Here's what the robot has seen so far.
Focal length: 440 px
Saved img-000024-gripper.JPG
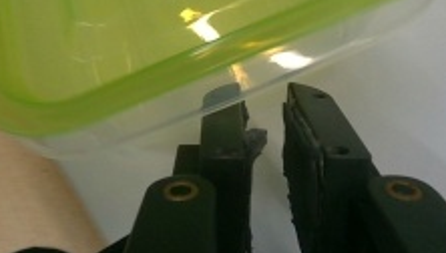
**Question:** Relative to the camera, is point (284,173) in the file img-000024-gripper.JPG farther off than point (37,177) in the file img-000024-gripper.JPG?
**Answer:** Nope.

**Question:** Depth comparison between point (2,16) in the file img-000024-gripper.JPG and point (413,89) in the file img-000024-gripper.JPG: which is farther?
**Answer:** Point (2,16) in the file img-000024-gripper.JPG.

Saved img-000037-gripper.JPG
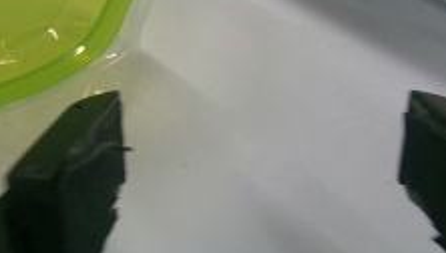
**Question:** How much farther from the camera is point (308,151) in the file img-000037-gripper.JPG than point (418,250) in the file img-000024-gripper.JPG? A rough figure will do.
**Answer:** 11 centimeters.

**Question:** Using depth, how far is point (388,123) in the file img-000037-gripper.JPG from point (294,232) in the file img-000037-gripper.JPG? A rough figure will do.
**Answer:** 6 centimeters.

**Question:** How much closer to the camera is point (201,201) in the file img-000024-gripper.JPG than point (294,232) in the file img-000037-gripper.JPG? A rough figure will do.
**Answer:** 9 centimeters.

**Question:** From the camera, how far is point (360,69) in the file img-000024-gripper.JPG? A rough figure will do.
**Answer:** 13 centimeters.

